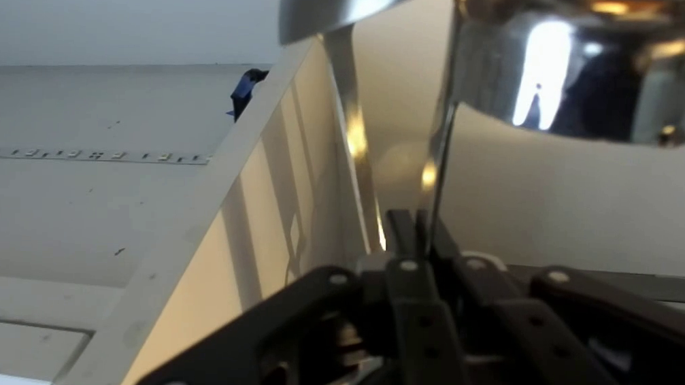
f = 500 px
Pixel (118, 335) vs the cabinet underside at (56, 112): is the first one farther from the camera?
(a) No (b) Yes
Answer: a
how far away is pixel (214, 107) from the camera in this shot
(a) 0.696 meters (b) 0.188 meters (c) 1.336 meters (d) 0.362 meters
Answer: d
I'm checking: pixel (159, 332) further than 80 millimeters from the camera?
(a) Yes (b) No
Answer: a
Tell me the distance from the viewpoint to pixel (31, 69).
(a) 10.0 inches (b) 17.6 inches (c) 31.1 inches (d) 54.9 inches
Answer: b
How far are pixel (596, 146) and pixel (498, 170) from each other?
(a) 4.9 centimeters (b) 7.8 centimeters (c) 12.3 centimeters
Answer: b
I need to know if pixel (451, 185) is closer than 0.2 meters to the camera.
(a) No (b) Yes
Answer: a
